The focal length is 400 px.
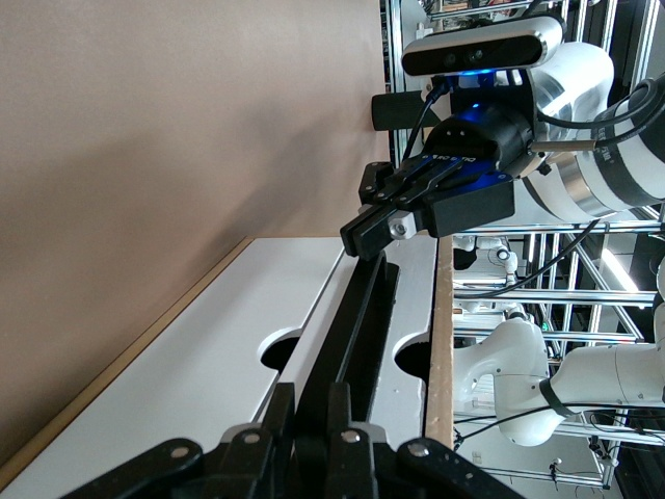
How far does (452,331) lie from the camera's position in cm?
24.2

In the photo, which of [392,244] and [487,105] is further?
[392,244]

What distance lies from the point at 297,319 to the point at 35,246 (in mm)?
156

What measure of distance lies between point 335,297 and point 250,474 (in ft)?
0.640

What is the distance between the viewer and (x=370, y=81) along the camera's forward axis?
109.7 centimetres

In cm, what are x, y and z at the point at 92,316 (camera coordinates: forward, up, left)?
(24.5, -3.8, 14.9)

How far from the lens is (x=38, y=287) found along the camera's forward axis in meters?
0.211

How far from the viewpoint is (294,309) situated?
290mm

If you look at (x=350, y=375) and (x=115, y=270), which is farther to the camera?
(x=115, y=270)

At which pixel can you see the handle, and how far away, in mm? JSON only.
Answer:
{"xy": [360, 312], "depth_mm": 224}

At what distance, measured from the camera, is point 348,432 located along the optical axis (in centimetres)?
11.9

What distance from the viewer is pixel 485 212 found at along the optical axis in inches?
10.61

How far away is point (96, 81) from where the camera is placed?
0.246 metres

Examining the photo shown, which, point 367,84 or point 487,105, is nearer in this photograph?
point 487,105

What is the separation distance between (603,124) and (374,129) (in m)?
0.862

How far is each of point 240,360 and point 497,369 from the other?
772 millimetres

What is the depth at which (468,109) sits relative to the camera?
1.019ft

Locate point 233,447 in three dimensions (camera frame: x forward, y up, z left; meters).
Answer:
(0.113, -0.055, 0.029)
